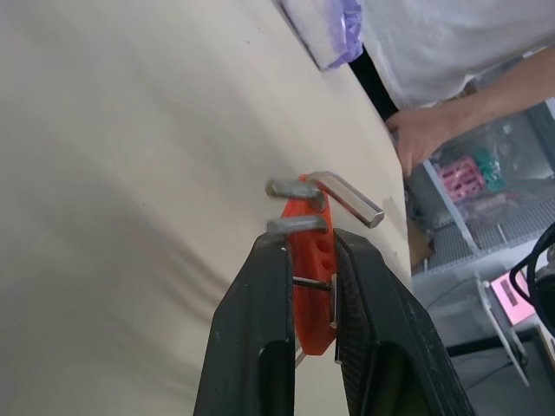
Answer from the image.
What's the camera depth reading for the spot at (150,198)?

0.123 m

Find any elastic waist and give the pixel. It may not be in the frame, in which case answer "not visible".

not visible

the bent hex key seen at (347,194) or the spot at (465,81) nearer to camera
It may not be in the frame, in which case answer "not visible".

the bent hex key seen at (347,194)

At which pixel can you see the red hex key holder, and how far away, in metres? It may not be in the frame, in which case answer "not visible".

(310,261), 0.095 m

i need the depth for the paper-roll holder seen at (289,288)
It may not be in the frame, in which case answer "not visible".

not visible

